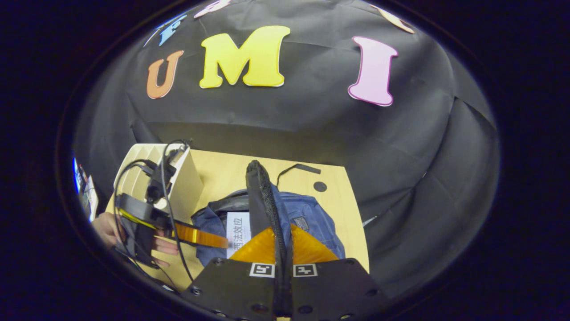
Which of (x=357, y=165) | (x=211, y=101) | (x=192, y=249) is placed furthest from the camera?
(x=357, y=165)

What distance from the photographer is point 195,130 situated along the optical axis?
601mm

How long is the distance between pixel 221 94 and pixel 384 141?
0.686 metres

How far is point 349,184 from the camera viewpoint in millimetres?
584

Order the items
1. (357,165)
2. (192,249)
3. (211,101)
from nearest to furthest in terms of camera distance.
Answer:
(192,249), (211,101), (357,165)

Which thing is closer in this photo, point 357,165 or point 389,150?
point 389,150

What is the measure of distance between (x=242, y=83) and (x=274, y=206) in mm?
526

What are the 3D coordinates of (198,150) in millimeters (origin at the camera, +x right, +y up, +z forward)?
(-472, 157, 720)

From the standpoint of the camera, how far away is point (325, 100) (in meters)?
0.429

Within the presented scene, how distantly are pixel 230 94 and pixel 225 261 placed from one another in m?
0.599

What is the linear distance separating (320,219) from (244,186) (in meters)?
0.313

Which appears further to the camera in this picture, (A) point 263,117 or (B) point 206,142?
(B) point 206,142

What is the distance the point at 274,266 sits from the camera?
70mm

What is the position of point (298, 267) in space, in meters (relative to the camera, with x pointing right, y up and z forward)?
(0.009, -0.060, 0.067)

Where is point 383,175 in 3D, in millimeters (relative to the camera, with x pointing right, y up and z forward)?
(484, -6, 588)

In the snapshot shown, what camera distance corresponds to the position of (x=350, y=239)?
0.387 metres

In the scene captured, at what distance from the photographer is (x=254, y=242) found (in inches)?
4.12

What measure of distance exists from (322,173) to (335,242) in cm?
36.2

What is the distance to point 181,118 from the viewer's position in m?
0.555

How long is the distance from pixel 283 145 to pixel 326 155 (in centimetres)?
19.3

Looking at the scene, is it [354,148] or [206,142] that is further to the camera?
[206,142]

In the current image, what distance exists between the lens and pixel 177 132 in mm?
616

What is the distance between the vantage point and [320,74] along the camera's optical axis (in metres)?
0.366
